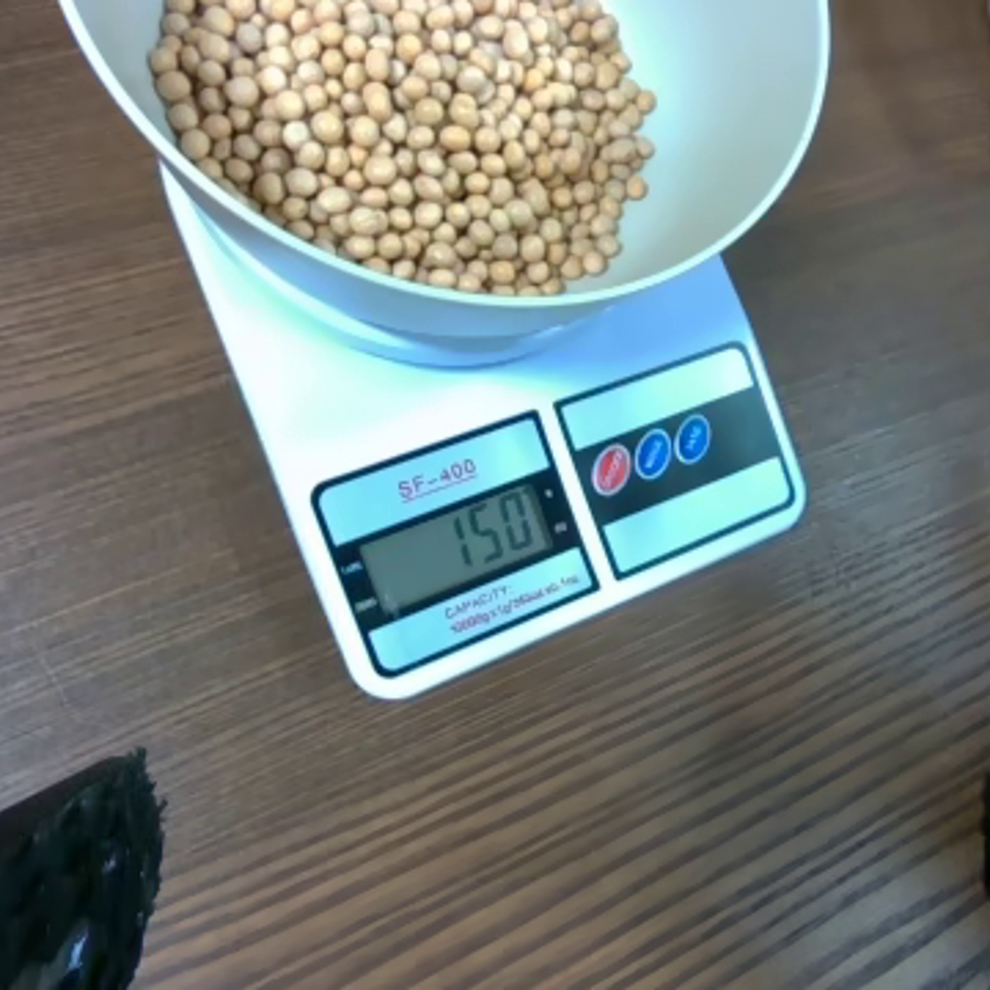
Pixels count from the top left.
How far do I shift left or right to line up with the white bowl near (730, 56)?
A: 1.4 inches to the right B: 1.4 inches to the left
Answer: A
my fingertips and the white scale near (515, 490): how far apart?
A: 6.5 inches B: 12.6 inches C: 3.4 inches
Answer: A
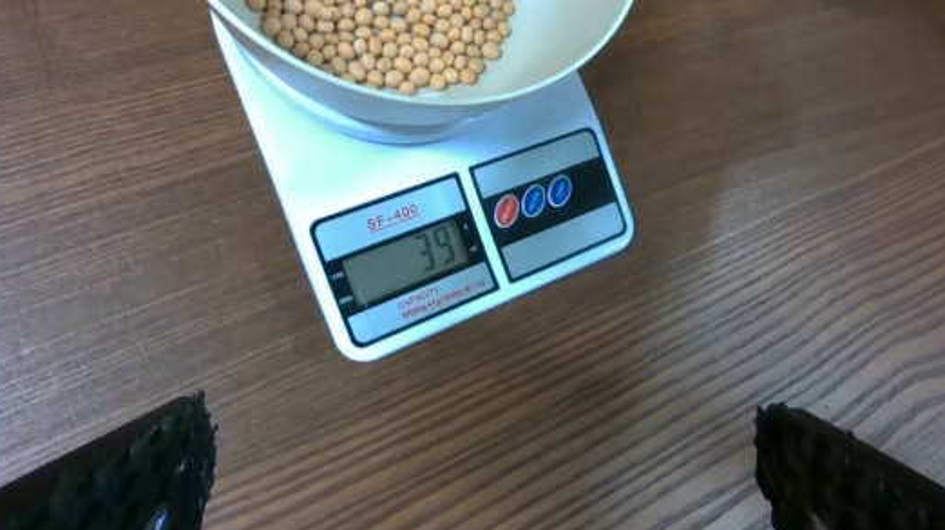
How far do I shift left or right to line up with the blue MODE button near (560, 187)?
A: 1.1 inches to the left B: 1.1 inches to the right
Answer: B
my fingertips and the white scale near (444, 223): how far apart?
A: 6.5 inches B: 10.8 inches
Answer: A
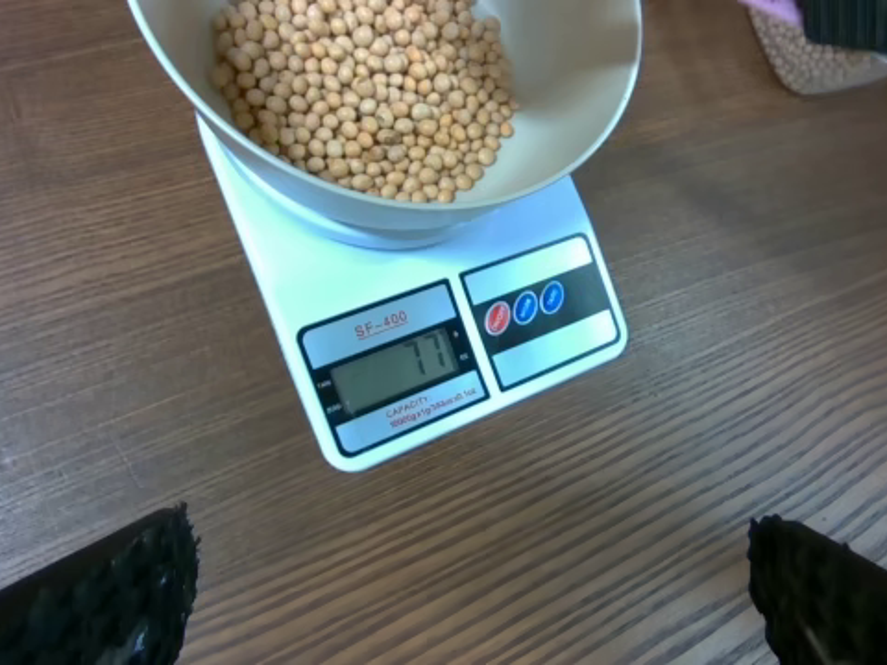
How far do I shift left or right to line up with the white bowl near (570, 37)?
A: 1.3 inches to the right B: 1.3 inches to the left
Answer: A
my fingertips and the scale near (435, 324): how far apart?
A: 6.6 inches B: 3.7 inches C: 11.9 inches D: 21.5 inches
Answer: A
